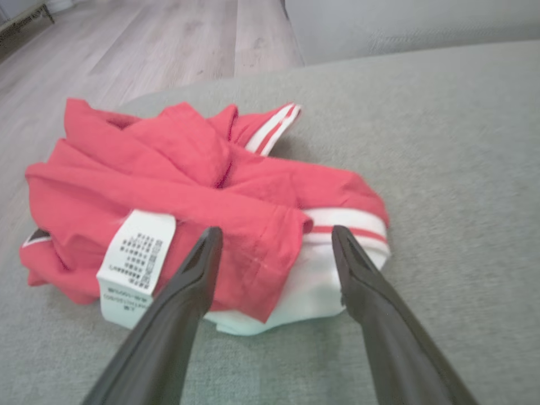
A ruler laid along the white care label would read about 5 cm.
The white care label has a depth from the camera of 11 cm.
